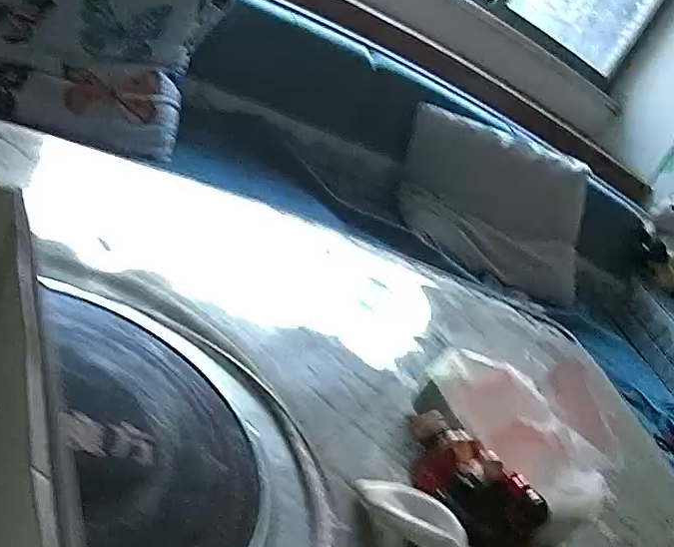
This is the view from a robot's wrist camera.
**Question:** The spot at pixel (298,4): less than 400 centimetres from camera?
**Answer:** yes

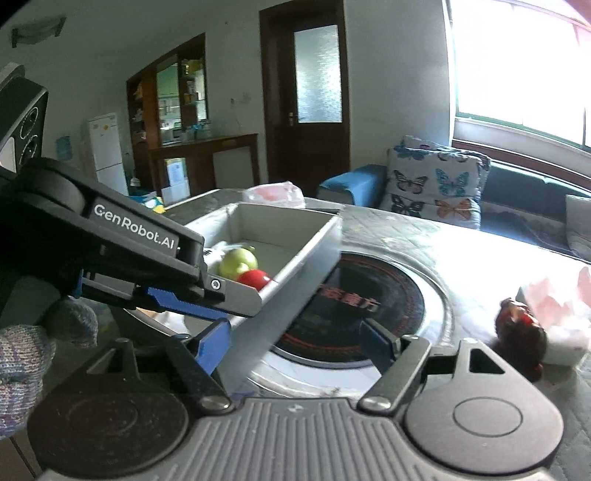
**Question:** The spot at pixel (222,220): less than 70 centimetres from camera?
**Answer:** yes

